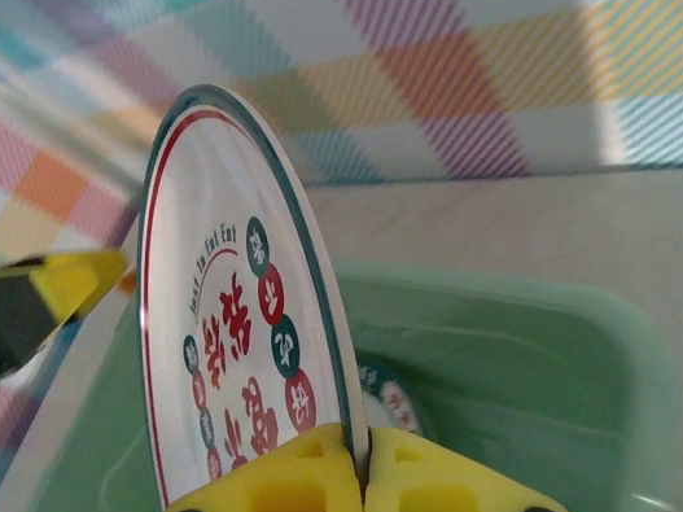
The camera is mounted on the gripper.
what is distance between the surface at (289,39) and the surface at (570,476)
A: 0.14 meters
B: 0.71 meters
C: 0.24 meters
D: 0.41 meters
D
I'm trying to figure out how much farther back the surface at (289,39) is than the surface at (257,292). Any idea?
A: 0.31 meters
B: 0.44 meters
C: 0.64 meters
A
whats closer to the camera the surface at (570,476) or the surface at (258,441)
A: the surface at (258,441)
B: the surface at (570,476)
A
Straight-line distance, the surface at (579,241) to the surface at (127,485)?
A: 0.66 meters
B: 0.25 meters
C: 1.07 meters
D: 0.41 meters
D
